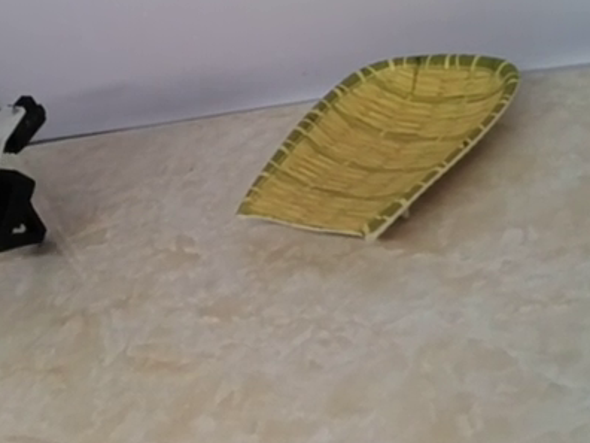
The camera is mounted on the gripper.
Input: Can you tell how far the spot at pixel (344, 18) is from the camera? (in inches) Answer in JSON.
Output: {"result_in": 27.1}
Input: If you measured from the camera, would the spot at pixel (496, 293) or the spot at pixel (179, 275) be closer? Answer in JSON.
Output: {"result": "spot at pixel (496, 293)"}
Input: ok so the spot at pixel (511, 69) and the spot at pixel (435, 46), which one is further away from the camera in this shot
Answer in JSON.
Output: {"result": "spot at pixel (435, 46)"}
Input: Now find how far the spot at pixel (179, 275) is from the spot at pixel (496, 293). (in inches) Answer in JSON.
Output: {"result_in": 9.6}
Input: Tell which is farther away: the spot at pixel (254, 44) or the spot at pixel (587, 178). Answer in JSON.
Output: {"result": "spot at pixel (254, 44)"}
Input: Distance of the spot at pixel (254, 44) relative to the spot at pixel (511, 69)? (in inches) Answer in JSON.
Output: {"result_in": 11.3}
